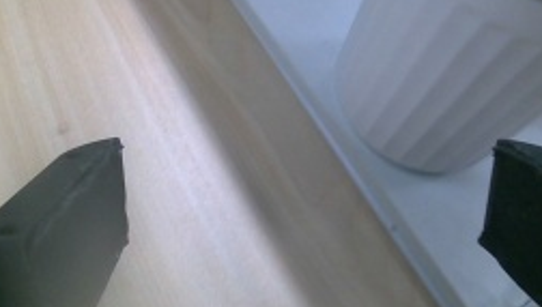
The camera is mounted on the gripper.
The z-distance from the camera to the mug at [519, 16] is 123 millimetres.
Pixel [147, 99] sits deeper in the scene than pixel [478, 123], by 53 millimetres.
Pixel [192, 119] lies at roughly 215 millimetres from the camera.
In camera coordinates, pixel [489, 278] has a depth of 185 millimetres.
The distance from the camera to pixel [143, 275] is 177 millimetres.
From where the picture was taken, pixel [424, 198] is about 197 millimetres away.
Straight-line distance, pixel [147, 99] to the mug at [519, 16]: 155 millimetres.
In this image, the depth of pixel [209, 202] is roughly 196 millimetres.
